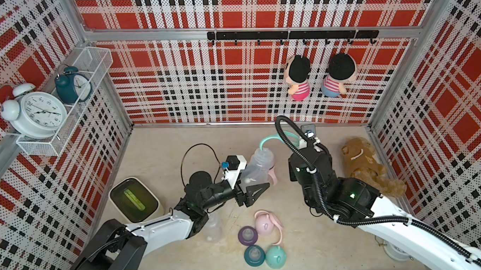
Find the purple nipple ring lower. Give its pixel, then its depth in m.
(247, 235), 0.879 m
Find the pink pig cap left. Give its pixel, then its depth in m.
(264, 224), 0.874 m
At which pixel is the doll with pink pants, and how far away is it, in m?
(298, 67), 0.952 m
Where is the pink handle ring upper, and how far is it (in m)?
(276, 220), 0.920 m
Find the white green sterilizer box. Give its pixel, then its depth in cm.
(136, 203), 91.8 cm
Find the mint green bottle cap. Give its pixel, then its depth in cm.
(275, 257), 81.0 cm
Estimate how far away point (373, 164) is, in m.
1.014
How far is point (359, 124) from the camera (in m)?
1.269
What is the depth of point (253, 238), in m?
0.873
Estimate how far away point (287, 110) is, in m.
1.258
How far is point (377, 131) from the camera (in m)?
1.259
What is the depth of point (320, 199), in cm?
48.3
